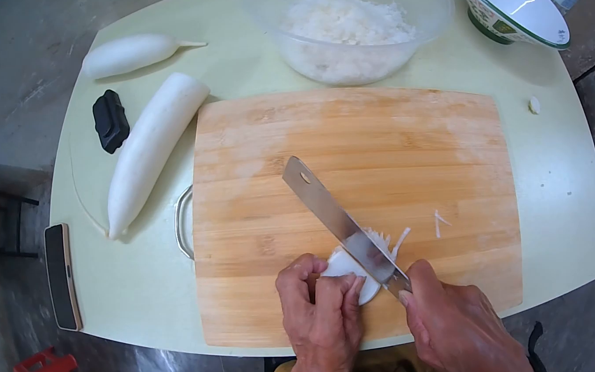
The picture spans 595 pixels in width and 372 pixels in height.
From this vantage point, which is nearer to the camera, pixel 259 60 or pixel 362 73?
pixel 362 73

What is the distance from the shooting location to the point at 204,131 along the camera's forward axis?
301mm

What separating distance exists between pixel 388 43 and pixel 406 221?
210 millimetres

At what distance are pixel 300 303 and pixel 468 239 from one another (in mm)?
193

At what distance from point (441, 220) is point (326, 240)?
12.3 cm

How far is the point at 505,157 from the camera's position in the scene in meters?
0.259

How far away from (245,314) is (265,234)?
0.087 metres

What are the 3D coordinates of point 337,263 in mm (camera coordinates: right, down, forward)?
(35, 70, 235)

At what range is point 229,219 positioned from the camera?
0.906 ft

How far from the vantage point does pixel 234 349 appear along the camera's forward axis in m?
0.260

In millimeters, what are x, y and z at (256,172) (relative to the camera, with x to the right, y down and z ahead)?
(-43, -14, 283)

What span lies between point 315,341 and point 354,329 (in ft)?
0.137

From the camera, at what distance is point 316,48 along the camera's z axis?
0.286 metres

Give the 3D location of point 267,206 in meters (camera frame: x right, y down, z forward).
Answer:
(-0.030, 0.020, 0.275)

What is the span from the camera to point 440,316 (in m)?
0.142

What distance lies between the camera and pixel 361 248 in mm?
243

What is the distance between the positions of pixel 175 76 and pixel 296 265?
0.830 ft

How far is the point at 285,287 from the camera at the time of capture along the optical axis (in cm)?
20.4

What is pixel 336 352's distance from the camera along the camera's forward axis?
0.184 m
